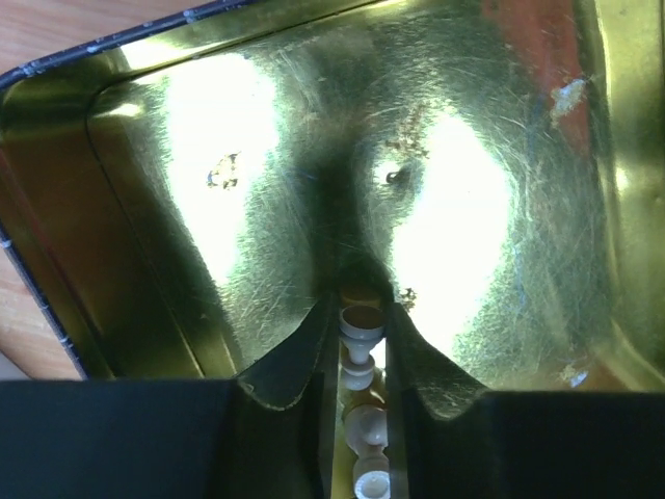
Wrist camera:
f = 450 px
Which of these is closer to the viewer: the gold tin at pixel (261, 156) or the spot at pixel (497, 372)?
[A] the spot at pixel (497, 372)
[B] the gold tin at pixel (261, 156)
B
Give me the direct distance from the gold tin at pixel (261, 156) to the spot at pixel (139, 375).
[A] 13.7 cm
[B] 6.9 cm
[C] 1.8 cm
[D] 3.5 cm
B
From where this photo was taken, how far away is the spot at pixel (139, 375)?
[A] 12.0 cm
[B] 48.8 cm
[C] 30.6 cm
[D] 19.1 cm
A
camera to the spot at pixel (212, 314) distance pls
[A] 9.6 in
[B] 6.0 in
B
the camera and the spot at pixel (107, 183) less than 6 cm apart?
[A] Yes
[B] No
B
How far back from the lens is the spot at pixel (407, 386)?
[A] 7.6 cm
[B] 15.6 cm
A
